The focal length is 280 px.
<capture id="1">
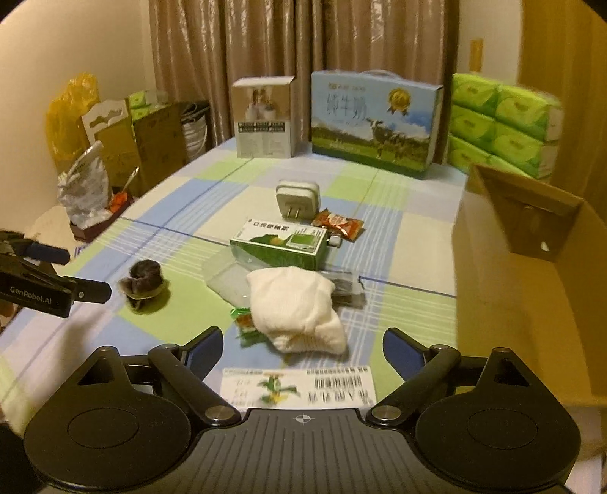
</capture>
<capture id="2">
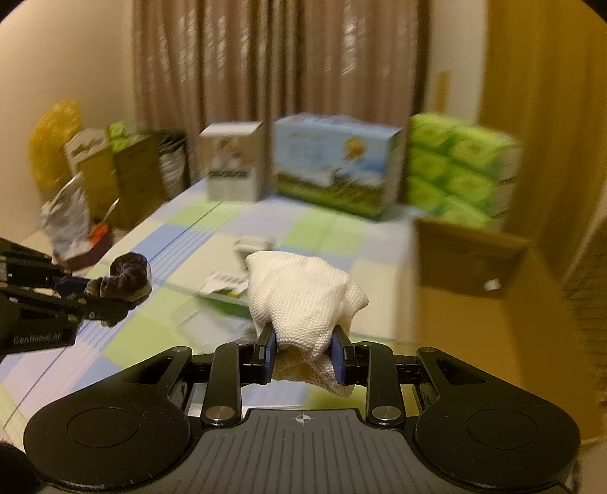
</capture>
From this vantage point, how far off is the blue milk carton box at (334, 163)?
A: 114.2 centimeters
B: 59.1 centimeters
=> B: 59.1 centimeters
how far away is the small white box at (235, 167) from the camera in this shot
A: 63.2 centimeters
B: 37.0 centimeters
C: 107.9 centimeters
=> A: 63.2 centimeters
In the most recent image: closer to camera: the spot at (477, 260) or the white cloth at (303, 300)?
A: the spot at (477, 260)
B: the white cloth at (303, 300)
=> B: the white cloth at (303, 300)
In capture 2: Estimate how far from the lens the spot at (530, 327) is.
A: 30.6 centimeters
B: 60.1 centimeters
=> A: 30.6 centimeters
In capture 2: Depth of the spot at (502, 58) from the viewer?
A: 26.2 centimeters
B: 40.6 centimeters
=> B: 40.6 centimeters
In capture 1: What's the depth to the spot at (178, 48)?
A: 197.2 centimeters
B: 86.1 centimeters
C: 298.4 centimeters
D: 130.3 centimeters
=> D: 130.3 centimeters
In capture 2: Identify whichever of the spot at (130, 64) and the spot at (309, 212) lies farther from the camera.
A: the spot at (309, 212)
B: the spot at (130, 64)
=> B: the spot at (130, 64)
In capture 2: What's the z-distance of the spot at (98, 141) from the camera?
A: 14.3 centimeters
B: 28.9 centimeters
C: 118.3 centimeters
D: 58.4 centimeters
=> C: 118.3 centimeters
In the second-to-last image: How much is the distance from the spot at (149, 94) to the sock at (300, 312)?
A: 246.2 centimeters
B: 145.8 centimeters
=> B: 145.8 centimeters
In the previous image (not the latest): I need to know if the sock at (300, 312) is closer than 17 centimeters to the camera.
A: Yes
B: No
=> B: No
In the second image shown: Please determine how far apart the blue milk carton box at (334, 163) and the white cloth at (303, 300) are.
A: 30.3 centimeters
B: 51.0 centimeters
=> B: 51.0 centimeters
